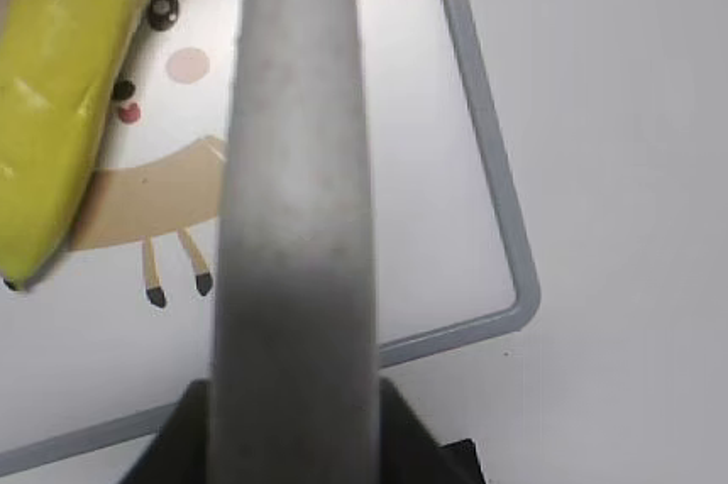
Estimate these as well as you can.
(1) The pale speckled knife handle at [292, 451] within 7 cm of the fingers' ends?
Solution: Yes
